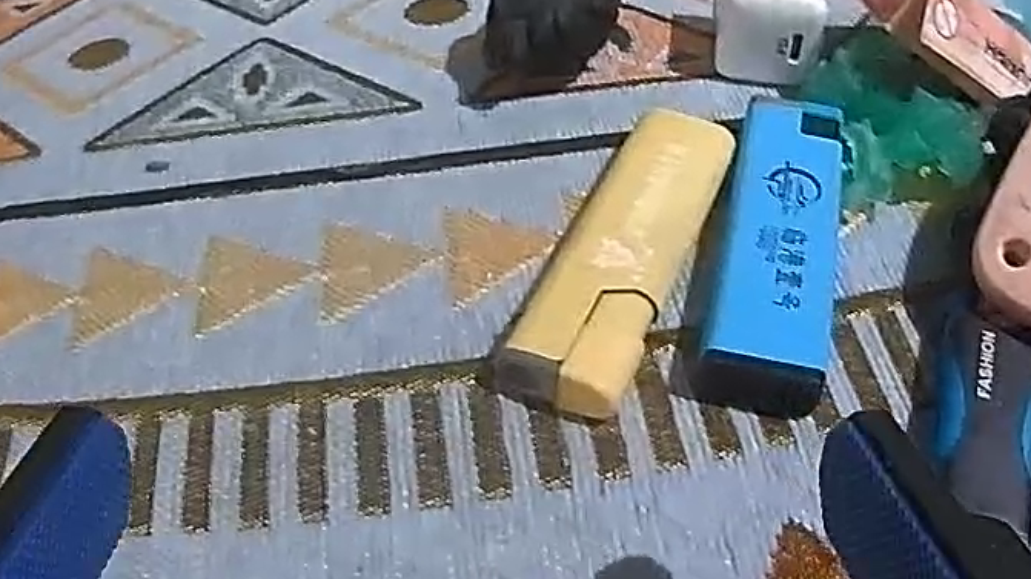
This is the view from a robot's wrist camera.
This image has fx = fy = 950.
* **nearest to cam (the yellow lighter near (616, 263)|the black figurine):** The yellow lighter.
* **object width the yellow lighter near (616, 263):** 0.025m.
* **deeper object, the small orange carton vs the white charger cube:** The white charger cube.
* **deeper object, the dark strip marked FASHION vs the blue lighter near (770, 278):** The blue lighter.
